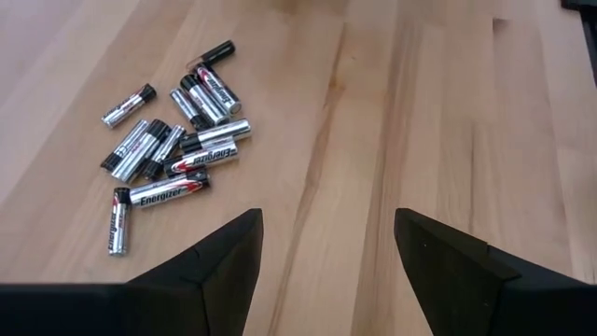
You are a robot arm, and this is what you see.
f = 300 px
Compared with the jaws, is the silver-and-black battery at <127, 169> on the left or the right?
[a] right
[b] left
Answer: b
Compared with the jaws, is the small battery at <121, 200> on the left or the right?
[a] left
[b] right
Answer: a
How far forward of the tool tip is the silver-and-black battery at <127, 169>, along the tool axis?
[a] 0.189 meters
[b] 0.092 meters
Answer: b
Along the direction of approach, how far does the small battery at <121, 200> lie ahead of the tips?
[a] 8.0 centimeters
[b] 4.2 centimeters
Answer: a
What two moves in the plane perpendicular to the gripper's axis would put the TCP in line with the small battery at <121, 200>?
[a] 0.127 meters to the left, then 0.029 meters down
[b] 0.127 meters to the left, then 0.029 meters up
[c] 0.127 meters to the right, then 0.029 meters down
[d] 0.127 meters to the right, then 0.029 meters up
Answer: a
